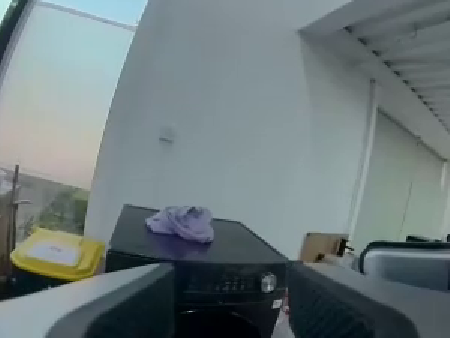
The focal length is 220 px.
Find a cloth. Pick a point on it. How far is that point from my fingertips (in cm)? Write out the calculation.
Where the fingertips would meet: at (245, 258), depth ≈ 11.0 cm
Cloth: at (189, 223), depth ≈ 76.5 cm
Ahead = object depth - fingertip depth = 76.5 - 11.0 = 65.5 cm
Right of the fingertips ≈ -14.9 cm
Down from the fingertips ≈ 18.6 cm
Distance = √(ahead² + right² + down²) = √(65.5² + (-14.9)² + 18.6²) = 69.7 cm
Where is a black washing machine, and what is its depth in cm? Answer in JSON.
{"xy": [233, 278], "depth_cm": 61.5}
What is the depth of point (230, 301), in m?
0.61
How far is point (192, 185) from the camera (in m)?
1.42
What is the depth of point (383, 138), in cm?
253.3
